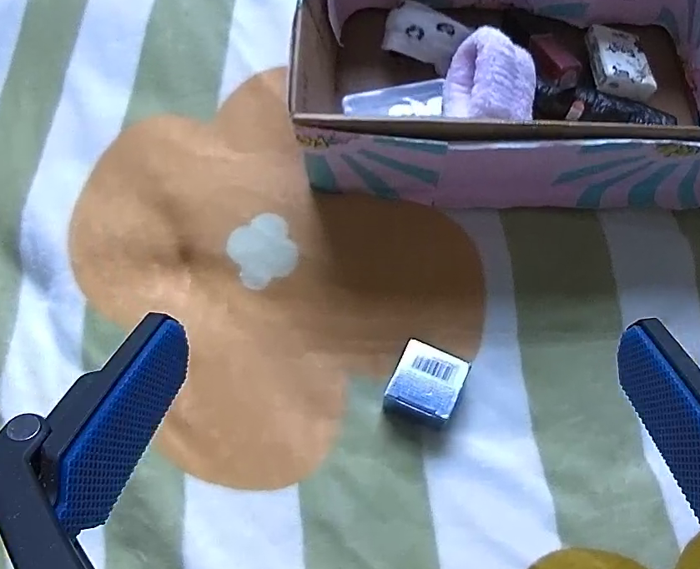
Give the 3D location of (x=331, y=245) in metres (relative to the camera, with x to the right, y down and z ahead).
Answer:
(-0.012, -0.026, 0.342)

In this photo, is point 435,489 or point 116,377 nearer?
point 116,377

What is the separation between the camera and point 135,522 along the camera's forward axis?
279 mm

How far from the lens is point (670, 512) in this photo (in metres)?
0.268

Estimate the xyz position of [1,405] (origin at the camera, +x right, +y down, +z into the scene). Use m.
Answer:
(-0.245, 0.098, 0.296)

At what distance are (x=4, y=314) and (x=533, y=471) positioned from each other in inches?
14.67

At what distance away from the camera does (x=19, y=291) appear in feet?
1.064

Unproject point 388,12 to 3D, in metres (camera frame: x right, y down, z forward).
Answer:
(0.029, -0.221, 0.380)

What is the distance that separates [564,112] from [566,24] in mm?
95

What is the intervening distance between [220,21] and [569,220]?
329 mm

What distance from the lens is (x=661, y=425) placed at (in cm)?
9.3

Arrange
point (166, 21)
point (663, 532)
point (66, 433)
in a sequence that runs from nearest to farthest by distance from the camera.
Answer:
1. point (66, 433)
2. point (663, 532)
3. point (166, 21)

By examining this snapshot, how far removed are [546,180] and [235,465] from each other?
0.263 m

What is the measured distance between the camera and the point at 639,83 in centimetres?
33.5

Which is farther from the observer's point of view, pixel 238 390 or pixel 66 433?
pixel 238 390

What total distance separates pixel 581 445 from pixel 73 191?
15.62 inches

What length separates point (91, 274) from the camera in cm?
33.1

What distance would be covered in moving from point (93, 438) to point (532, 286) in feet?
0.978

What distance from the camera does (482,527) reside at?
0.280 m

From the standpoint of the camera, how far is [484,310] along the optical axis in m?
0.326

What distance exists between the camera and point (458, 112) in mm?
322

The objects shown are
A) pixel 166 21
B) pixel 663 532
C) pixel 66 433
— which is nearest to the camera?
pixel 66 433
